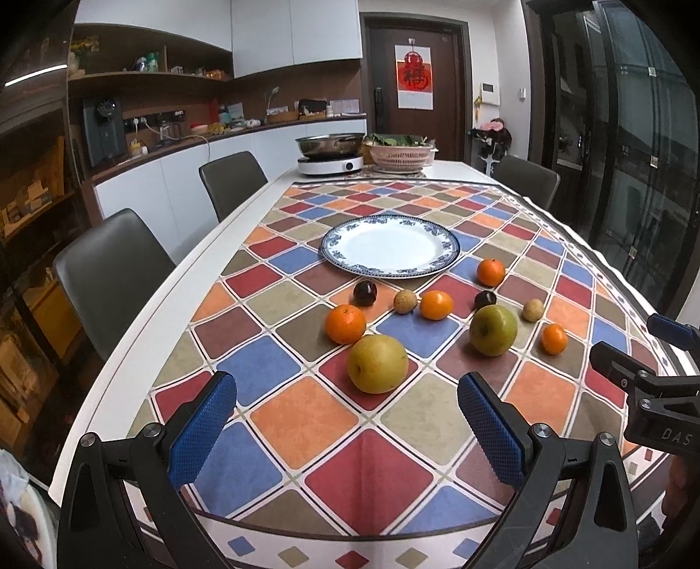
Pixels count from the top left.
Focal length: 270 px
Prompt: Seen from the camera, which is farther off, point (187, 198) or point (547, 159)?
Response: Point (547, 159) is more distant.

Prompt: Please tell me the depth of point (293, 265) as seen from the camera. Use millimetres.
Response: Estimated at 396 millimetres.

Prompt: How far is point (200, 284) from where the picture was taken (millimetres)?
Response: 373 millimetres, roughly.

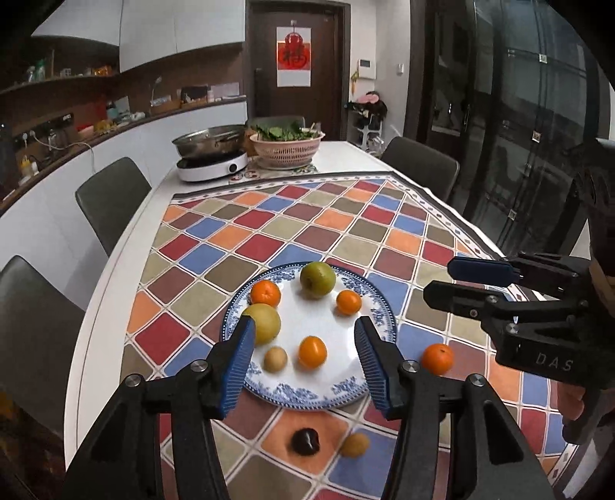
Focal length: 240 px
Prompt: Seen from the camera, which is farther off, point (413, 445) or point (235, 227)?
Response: Point (235, 227) is more distant.

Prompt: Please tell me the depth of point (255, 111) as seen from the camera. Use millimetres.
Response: Estimated at 1841 millimetres.

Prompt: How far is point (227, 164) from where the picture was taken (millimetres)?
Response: 644 millimetres, roughly.

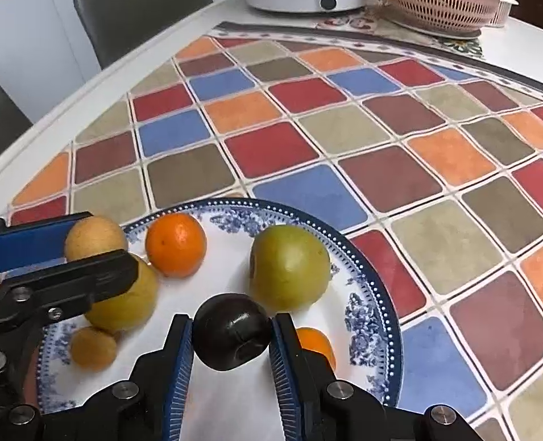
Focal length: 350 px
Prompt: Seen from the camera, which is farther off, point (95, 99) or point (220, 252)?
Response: Point (95, 99) is more distant.

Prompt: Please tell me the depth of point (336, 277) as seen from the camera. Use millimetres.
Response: Estimated at 207 millimetres.

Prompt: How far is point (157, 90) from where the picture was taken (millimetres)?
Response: 408 millimetres, roughly.

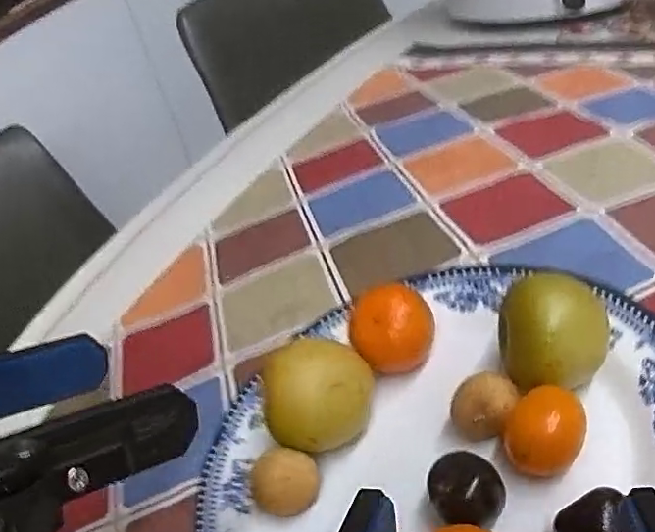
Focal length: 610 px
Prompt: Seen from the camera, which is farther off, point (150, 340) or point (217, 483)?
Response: Point (150, 340) is more distant.

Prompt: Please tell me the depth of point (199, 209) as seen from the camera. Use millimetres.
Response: Estimated at 510 millimetres.

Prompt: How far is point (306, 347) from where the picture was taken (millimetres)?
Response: 245 millimetres, roughly.

